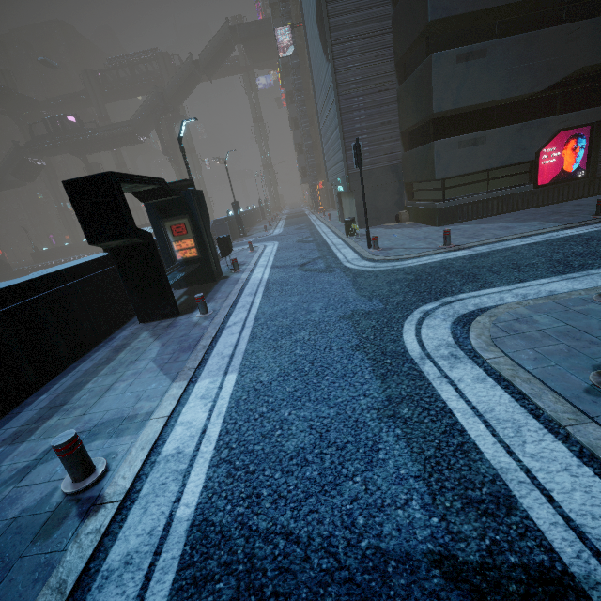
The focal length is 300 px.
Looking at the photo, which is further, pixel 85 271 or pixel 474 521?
pixel 85 271

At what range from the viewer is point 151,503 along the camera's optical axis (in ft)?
9.82

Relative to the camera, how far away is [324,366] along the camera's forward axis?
4.71m

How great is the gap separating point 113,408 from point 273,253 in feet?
38.6

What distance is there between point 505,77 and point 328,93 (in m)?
9.26

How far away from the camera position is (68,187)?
6.64 m

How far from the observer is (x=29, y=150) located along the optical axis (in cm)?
4878

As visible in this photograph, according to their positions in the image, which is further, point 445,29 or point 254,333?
point 445,29

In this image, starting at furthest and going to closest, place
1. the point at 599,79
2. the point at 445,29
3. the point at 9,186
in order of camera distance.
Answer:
1. the point at 9,186
2. the point at 599,79
3. the point at 445,29

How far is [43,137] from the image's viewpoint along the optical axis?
4806cm

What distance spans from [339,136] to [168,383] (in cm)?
1522

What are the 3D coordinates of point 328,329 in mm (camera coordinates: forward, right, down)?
(5938, 547, 566)

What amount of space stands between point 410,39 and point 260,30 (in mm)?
43396

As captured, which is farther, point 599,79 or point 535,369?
point 599,79

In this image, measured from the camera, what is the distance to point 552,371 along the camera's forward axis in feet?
11.7

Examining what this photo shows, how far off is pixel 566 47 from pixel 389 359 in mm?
15278

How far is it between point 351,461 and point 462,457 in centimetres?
103

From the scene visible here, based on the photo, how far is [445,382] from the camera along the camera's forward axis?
12.6 feet

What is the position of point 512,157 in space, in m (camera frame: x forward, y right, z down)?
(12.62, 8.89, -6.01)

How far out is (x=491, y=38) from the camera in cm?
1236

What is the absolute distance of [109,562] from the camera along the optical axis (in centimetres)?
257

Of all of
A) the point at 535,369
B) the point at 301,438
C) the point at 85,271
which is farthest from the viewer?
the point at 85,271

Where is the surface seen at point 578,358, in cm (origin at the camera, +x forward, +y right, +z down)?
(371, 343, 71)
